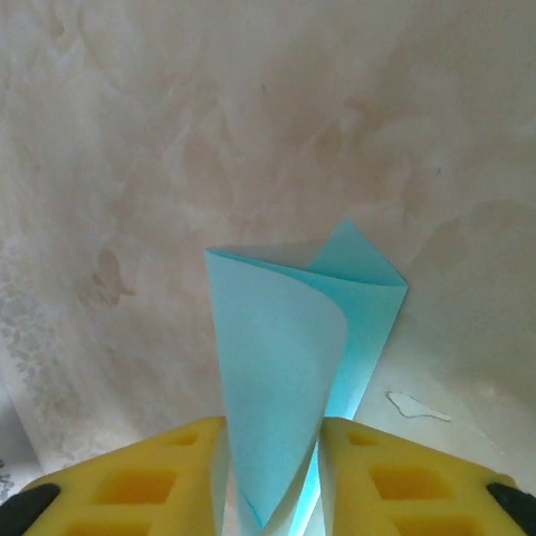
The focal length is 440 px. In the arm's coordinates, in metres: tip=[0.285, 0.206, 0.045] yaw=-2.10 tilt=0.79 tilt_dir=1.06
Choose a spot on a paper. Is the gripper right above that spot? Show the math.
Paper: pixel (302, 334)
Spot straight below the gripper: (362, 369)
Error right in the image: about -0.020 m
Error up in the image: about 0.004 m
Image right, in the arm's axes = (cos(yaw), sin(yaw)) = (cos(-2.10), sin(-2.10)) = (-0.505, -0.863)
Image up, in the arm's axes = (-sin(yaw), cos(yaw)) = (0.863, -0.505)
Move = error right * image right + error up * image up = -0.020 * (-0.505, -0.863) + 0.004 * (0.863, -0.505) = (0.014, 0.015) m
New position = tip + move = (0.285, 0.206) + (0.014, 0.015) = (0.299, 0.221) m
Distance to move = sqrt(0.014^2 + 0.015^2) = 0.021 m
Lined up (within 0.02 m)? 0.021 >= 0.02, so no
